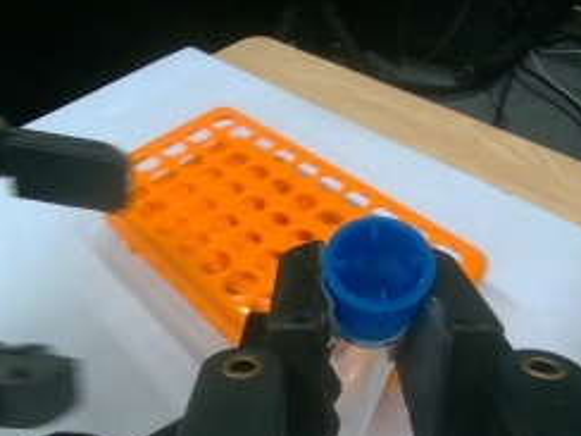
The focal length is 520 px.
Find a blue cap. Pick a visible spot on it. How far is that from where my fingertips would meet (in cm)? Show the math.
Where the fingertips would meet: pixel (351, 289), depth: about 11.2 cm
Blue cap: pixel (379, 275), depth: about 9.6 cm
Forward = object depth - fingertip depth = 9.6 - 11.2 = -1.6 cm
Right of the fingertips: about 0.4 cm
Down from the fingertips: about -0.3 cm
Distance = sqrt(forward^2 + right^2 + down^2) = sqrt((-1.6)^2 + 0.4^2 + (-0.3)^2) = 1.7 cm
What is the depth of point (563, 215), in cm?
39.3
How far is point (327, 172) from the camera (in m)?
0.337
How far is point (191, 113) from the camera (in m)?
0.491
